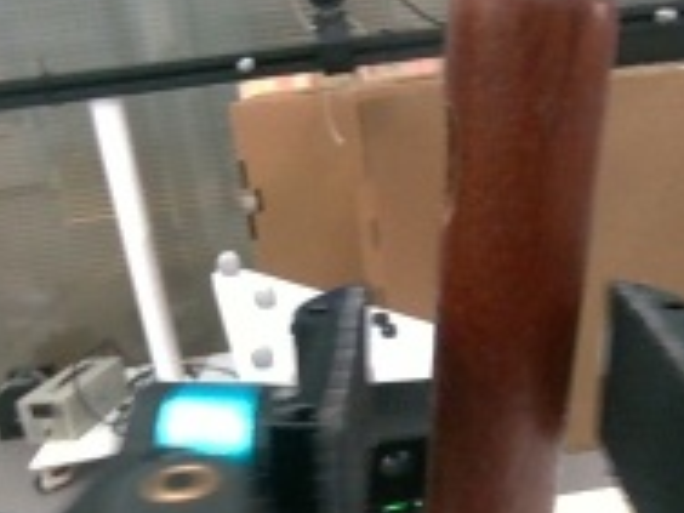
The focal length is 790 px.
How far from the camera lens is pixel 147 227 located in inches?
97.45

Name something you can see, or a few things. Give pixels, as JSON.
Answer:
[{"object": "handle", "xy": [522, 336]}]

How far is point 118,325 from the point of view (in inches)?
109.85

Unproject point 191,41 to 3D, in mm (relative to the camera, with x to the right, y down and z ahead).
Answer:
(-470, -674, 2614)

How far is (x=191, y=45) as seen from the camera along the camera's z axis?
8.581ft

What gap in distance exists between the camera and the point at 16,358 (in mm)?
2806

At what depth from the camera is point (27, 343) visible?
2.796 metres

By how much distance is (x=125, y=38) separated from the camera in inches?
102.39

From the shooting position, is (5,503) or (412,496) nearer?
(412,496)

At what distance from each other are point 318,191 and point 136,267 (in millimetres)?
958

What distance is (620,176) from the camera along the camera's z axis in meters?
1.774

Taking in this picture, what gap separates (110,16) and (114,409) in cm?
121.9

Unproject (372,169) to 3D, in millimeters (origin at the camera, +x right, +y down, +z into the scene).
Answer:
(64, -165, 1544)

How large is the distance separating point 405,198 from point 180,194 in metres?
1.312

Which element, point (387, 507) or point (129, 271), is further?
point (129, 271)

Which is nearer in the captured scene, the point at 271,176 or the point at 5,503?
the point at 271,176

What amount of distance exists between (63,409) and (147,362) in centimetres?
71.5

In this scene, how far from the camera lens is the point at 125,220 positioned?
2.456 m
